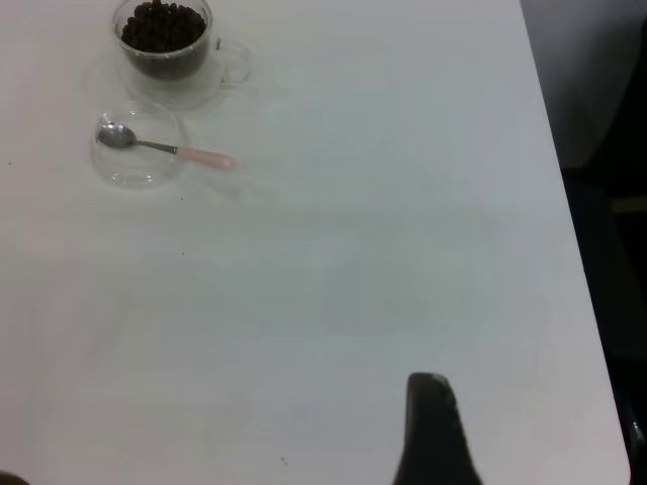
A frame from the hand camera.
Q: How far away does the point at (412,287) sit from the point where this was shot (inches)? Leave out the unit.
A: 19.8
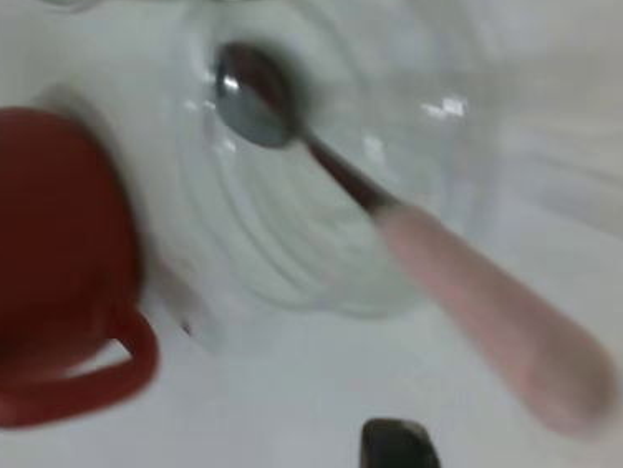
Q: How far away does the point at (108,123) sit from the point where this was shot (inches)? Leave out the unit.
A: 12.4
